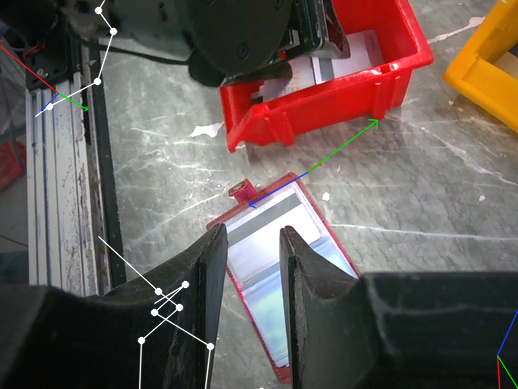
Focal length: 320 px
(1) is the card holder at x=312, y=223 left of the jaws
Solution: Nope
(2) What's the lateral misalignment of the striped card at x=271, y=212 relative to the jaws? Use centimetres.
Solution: Right by 0.9 centimeters
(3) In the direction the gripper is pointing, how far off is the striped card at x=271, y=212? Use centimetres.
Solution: 9.5 centimeters
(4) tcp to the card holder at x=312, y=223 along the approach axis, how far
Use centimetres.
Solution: 8.0 centimeters
